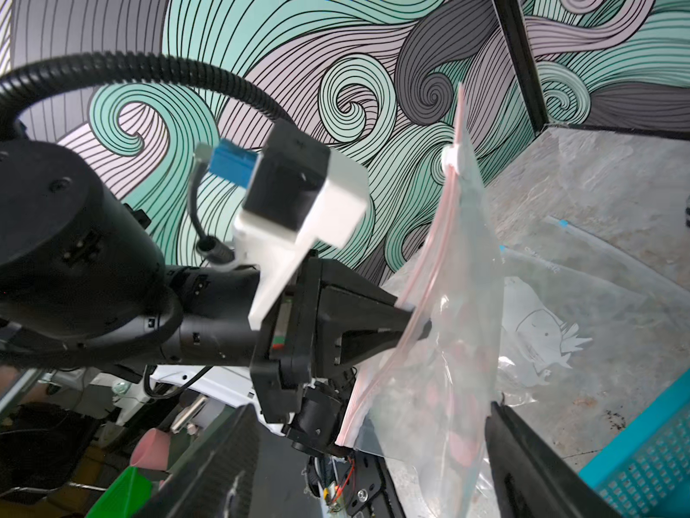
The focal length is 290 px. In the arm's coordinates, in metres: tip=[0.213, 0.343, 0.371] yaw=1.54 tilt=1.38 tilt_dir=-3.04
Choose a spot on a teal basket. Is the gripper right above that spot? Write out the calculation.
Teal basket: at (649, 486)
Where the gripper would land: below the image
Error right in the image ~ 0.092 m
Error up in the image ~ 0.041 m
Image right, in the arm's axes = (cos(yaw), sin(yaw)) = (cos(1.54), sin(1.54)) = (0.031, 1.000)
Image up, in the arm's axes = (-sin(yaw), cos(yaw)) = (-1.000, 0.031)
Move = error right * image right + error up * image up = 0.092 * (0.031, 1.000) + 0.041 * (-1.000, 0.031) = (-0.038, 0.093) m
New position = tip + move = (0.213, 0.343) + (-0.038, 0.093) = (0.175, 0.436) m
Length of the move = sqrt((-0.038)**2 + 0.093**2) = 0.100 m
Lined up (within 0.02 m)? 0.100 >= 0.02, so no
